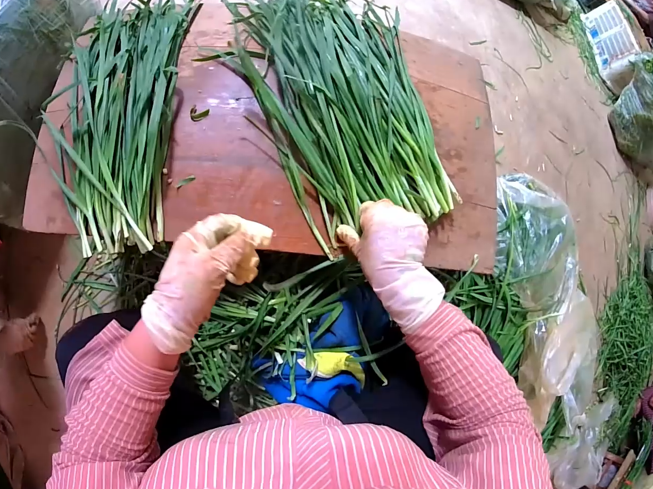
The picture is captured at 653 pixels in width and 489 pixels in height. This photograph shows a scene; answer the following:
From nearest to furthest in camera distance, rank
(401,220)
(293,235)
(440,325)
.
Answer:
(440,325), (401,220), (293,235)

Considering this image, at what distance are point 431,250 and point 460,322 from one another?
0.562ft

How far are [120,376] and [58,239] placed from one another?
687mm

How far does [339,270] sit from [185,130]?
0.317 meters

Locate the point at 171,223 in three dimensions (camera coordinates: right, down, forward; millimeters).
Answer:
(-203, -31, 395)

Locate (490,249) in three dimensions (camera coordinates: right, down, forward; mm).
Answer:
(275, 3, 498)

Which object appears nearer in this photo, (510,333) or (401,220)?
(401,220)

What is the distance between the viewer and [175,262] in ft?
0.834

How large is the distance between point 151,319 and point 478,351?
1.032 ft

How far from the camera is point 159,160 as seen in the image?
390 mm

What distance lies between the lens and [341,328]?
0.474 meters

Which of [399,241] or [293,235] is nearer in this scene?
[399,241]

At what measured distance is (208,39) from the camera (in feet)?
1.356

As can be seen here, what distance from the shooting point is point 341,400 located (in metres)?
0.437

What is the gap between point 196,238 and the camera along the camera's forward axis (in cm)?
27.6

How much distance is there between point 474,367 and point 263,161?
361 millimetres

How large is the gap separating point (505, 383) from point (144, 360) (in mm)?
351

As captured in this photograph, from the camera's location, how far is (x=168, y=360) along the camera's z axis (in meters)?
0.256

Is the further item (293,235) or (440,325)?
(293,235)

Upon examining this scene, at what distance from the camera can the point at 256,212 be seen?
16.58 inches

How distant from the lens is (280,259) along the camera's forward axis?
0.529 metres

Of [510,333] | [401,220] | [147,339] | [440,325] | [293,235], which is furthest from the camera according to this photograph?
[510,333]

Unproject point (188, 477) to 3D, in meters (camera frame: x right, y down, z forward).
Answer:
(-0.110, 0.189, 0.198)
